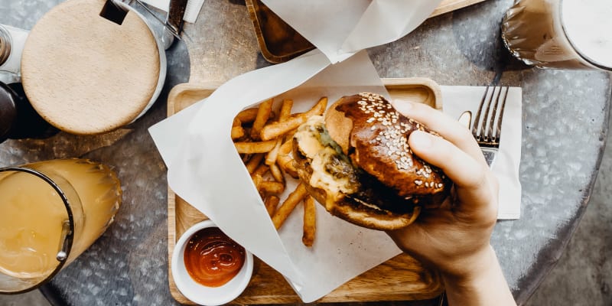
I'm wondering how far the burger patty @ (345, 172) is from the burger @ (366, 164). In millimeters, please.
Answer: 19 mm
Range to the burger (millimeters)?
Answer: 370 mm
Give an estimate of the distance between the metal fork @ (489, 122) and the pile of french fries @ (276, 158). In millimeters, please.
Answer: 190 mm
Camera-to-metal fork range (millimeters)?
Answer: 475 mm
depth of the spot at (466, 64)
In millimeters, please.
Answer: 498 mm
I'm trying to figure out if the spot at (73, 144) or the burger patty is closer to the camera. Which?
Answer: The burger patty
